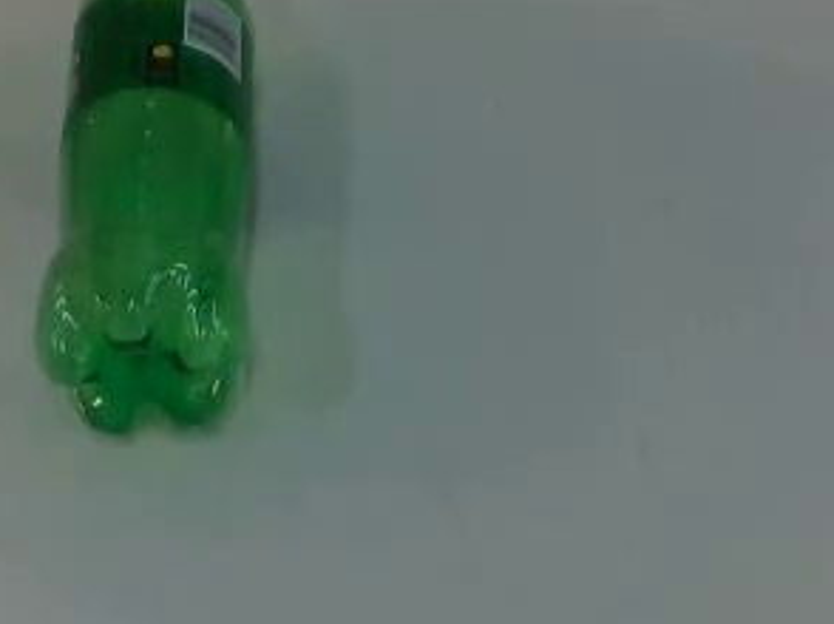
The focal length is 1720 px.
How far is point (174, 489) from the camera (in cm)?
50.6
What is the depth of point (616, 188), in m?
0.588
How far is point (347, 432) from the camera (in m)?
0.519
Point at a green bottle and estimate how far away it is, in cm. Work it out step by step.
Position in the image: (140, 319)
Edges: (63, 157), (250, 163)
Size in pixels = sqrt((250 - 63)**2 + (163 - 157)**2) = 187 px
Physical size ~ 5.8 cm
Depth = focal length * physical size / size in pixels = 1720 * 5.8 / 187 = 53.3 cm
